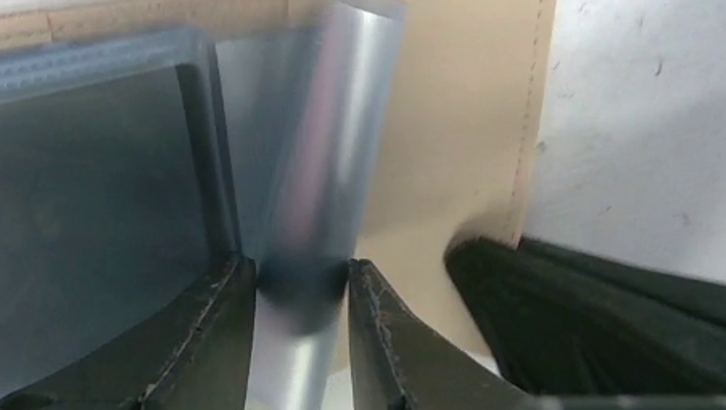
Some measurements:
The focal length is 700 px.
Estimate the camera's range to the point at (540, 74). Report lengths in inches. Maybe 6.7in.
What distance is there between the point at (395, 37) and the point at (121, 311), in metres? Around 0.079m.
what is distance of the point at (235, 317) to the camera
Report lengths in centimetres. Approximately 12.2cm.
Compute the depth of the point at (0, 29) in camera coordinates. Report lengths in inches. About 4.6in.
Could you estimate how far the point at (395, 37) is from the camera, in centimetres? It's about 14.2cm away.
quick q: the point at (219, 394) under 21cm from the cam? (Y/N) Y
